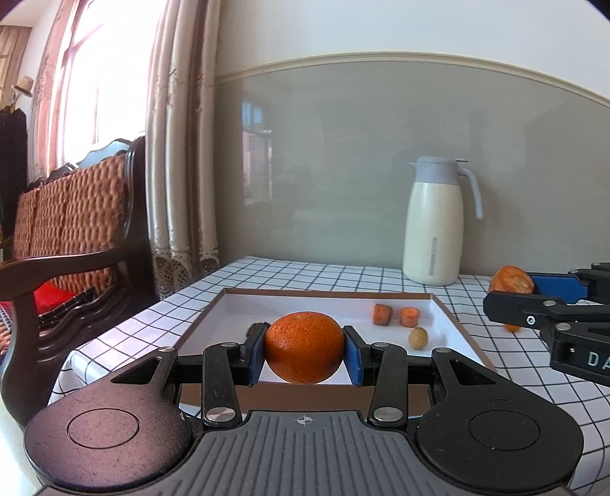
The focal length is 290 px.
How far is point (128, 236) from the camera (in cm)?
75.1
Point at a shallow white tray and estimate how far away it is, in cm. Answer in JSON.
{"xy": [233, 310], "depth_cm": 44.2}
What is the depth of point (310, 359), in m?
0.123
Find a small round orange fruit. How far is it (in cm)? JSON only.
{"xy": [304, 343], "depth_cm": 12.5}
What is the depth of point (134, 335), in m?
0.366
